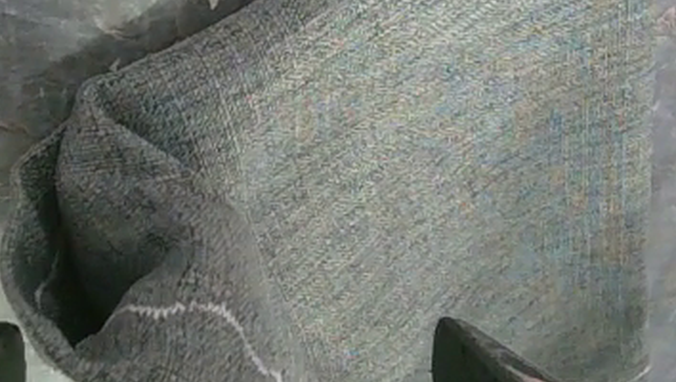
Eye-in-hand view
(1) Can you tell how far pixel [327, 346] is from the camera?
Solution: 9.8 inches.
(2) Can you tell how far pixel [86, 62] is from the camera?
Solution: 6.4 inches.
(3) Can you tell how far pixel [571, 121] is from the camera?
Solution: 11.0 inches.
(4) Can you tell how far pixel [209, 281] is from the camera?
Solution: 5.5 inches.
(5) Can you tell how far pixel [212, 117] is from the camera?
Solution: 7.1 inches.
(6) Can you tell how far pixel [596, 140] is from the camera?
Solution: 11.6 inches.
